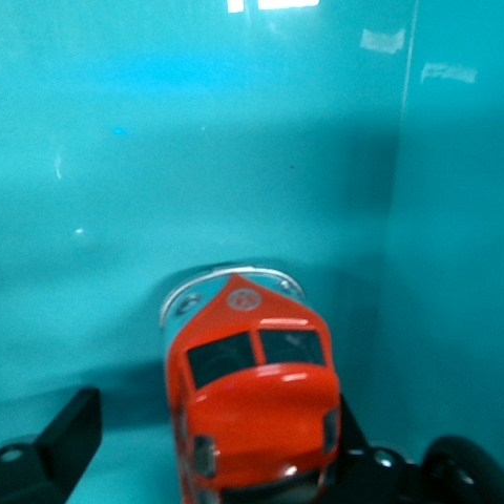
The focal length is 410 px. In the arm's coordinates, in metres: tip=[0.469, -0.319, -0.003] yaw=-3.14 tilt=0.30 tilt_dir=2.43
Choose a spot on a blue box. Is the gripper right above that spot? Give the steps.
Blue box: pixel (164, 156)
Where the gripper would land: (213, 399)
Offset right in the picture ≈ -0.013 m
Offset up in the picture ≈ 0.097 m
Picture right, in the arm's axes = (cos(yaw), sin(yaw)) = (cos(-3.14), sin(-3.14)) = (-1.000, -0.002)
Picture up, in the arm's axes = (-sin(yaw), cos(yaw)) = (0.002, -1.000)
Move = offset right × picture right + offset up × picture up = -0.013 × (-1.000, -0.002) + 0.097 × (0.002, -1.000) = (0.013, -0.097) m
Target = tip + move = (0.469, -0.319) + (0.013, -0.097) = (0.482, -0.416) m
Distance to move = √(0.013² + (-0.097)²) = 0.098 m
Lined up (within 0.02 m)? 0.098 ≥ 0.02, so no
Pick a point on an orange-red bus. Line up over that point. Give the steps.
Orange-red bus: pixel (254, 390)
Where the gripper would land: (213, 399)
Offset right in the picture ≈ 0.001 m
Offset up in the picture ≈ 0.046 m
Picture right, in the arm's axes = (cos(yaw), sin(yaw)) = (cos(-3.14), sin(-3.14)) = (-1.000, -0.002)
Picture up, in the arm's axes = (-sin(yaw), cos(yaw)) = (0.002, -1.000)
Move = offset right × picture right + offset up × picture up = 0.001 × (-1.000, -0.002) + 0.046 × (0.002, -1.000) = (-0.001, -0.046) m
Target = tip + move = (0.469, -0.319) + (-0.001, -0.046) = (0.468, -0.365) m
Distance to move = √((-0.001)² + (-0.046)²) = 0.046 m
Lined up to begin with (within 0.02 m)? 0.046 ≥ 0.02, so no
